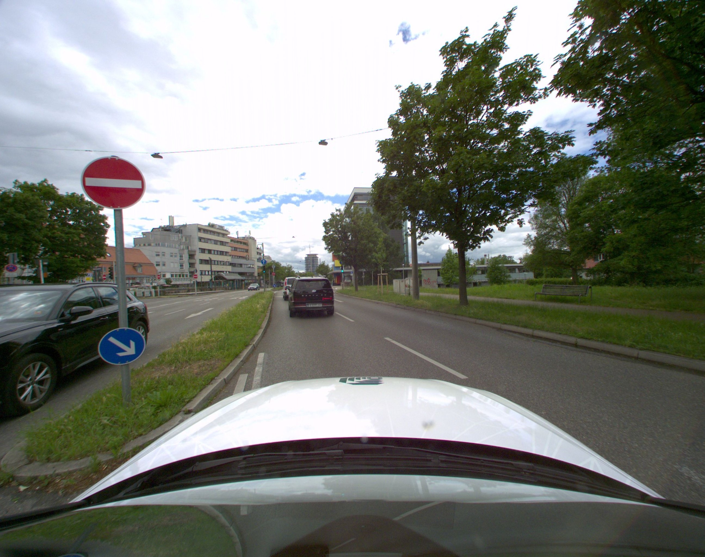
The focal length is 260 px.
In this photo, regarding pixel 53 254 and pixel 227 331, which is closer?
pixel 227 331

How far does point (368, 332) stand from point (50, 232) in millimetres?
31439

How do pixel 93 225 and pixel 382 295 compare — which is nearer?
pixel 382 295

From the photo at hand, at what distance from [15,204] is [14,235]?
7.90 feet

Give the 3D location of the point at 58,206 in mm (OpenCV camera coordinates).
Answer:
(-27752, -6495, 24500)

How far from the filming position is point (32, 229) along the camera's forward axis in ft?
68.2

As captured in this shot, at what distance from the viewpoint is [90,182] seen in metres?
3.03

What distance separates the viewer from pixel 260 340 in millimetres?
6719

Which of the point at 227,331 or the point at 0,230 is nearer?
the point at 227,331

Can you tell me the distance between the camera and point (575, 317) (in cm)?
743

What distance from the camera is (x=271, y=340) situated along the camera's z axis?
22.4 feet

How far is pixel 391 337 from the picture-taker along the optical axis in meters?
6.72

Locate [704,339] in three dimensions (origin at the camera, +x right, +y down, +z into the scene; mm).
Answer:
(6291, 1110, 4779)

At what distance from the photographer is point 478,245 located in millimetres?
11414

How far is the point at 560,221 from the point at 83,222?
57.1m

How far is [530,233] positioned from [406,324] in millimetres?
40738

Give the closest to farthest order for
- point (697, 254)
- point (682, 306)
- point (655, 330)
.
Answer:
point (655, 330), point (682, 306), point (697, 254)

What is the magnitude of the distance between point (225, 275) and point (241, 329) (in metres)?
74.9

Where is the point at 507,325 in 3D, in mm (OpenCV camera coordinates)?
(4247, 1355, 7491)

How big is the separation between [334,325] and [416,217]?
22.6ft

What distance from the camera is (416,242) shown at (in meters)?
15.8

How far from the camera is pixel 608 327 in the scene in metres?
5.82

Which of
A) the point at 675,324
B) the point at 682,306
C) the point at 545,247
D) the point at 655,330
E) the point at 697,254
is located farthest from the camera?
the point at 545,247
